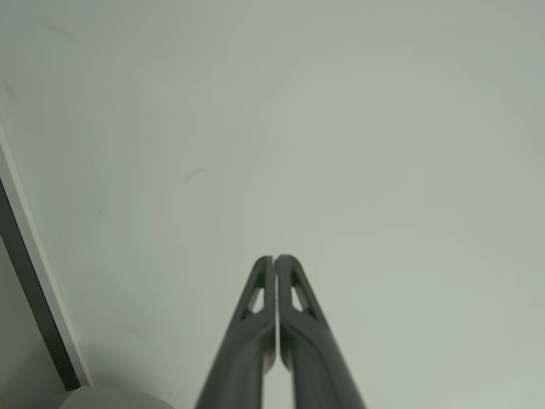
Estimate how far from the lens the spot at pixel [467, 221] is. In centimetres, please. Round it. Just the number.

60

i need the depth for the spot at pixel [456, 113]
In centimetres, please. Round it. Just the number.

54

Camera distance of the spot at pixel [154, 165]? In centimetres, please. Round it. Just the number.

58

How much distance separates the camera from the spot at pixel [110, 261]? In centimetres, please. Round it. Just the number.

65

